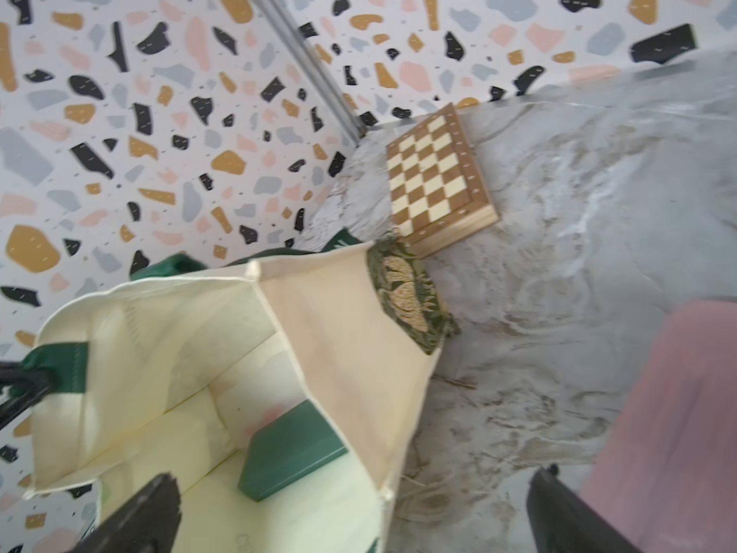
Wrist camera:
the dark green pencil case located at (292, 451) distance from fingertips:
29.1 cm
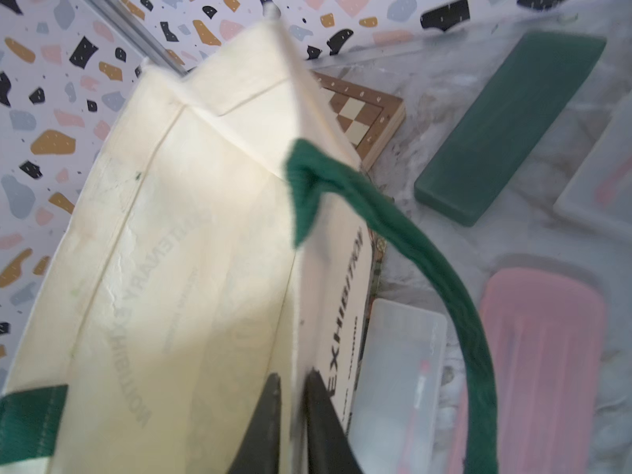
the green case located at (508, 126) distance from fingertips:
31.0 cm
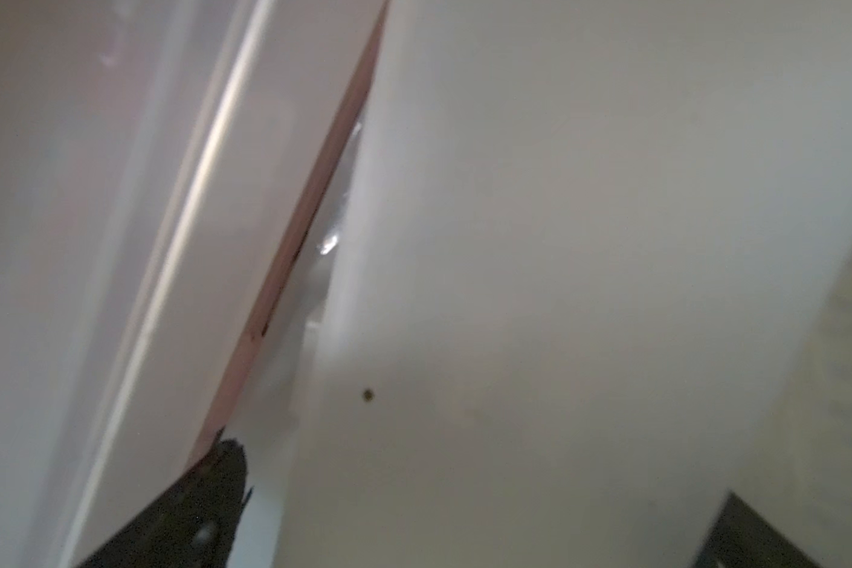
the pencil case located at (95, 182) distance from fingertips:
8.9 cm
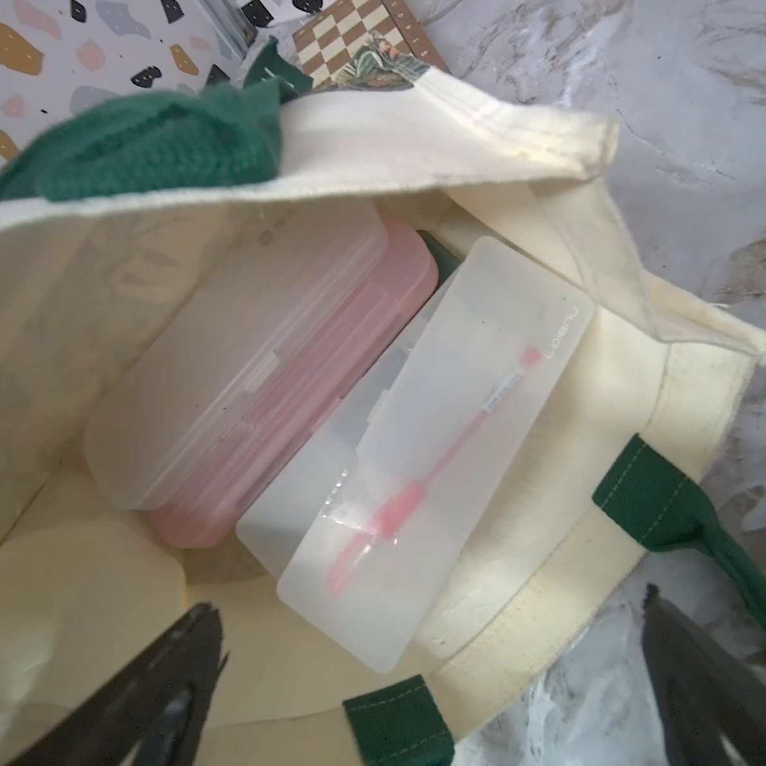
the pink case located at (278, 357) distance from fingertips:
18.0 cm
